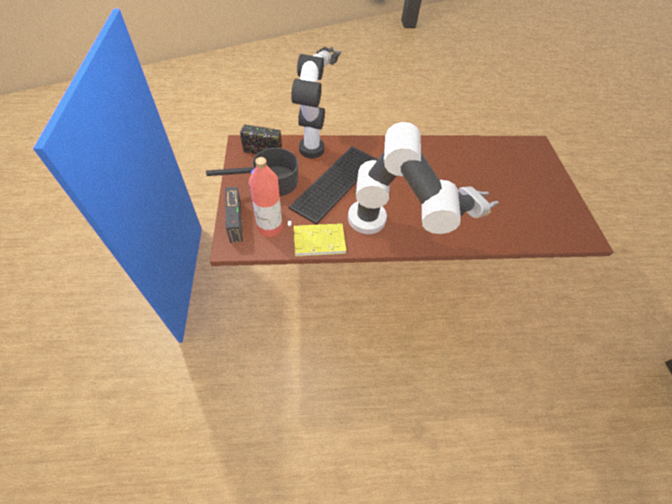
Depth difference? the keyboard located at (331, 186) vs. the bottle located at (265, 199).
0.29 m.
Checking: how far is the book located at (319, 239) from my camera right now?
1.33 m.
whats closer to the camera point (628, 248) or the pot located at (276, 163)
The pot located at (276, 163).
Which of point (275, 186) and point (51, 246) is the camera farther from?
Point (51, 246).
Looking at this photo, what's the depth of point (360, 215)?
1.36 m.
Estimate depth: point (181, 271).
1.80 m.
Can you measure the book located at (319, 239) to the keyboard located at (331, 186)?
0.27 m.
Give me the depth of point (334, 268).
2.07 m.
